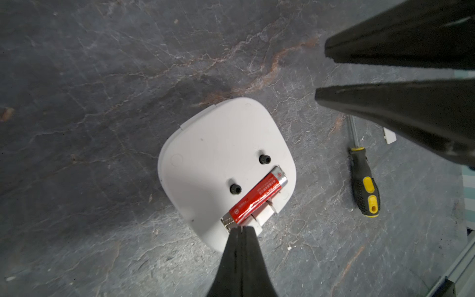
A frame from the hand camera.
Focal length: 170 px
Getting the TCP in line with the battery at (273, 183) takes 22 mm right and 17 mm up.
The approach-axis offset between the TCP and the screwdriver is 98 mm.
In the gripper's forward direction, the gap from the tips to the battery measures 25 mm.
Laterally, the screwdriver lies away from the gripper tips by 157 mm right.
